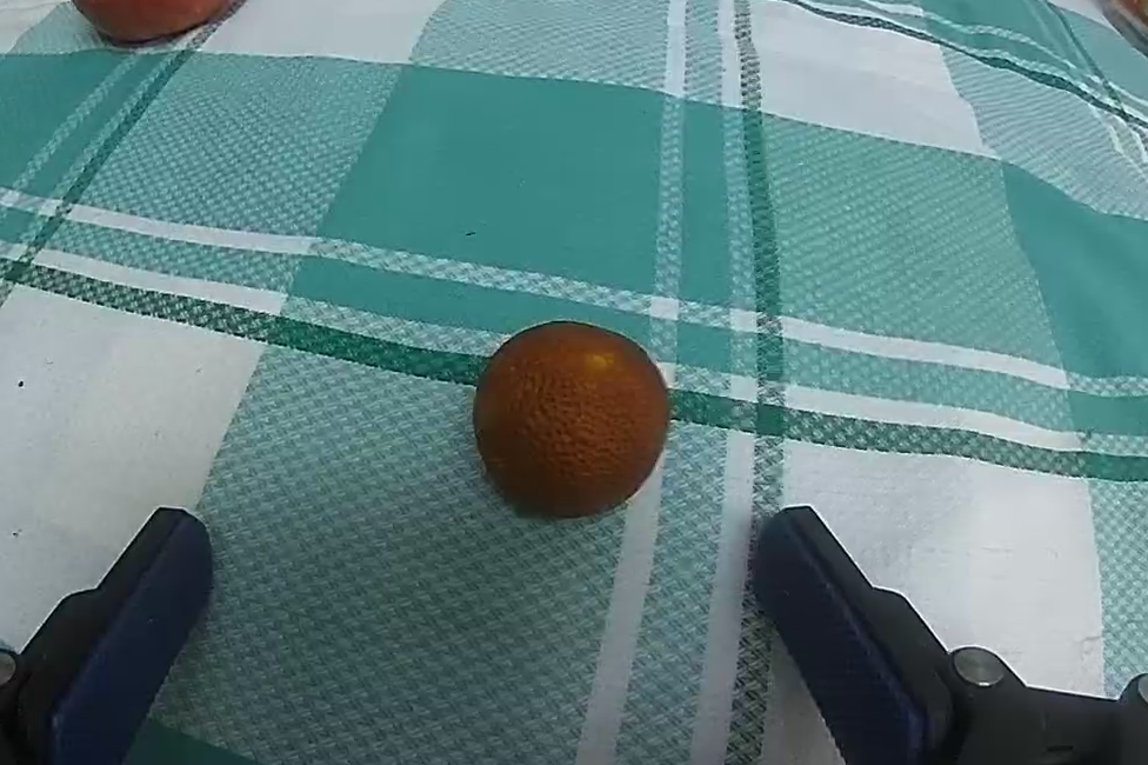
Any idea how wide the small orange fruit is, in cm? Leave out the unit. 3.0
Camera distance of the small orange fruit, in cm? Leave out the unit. 10.5
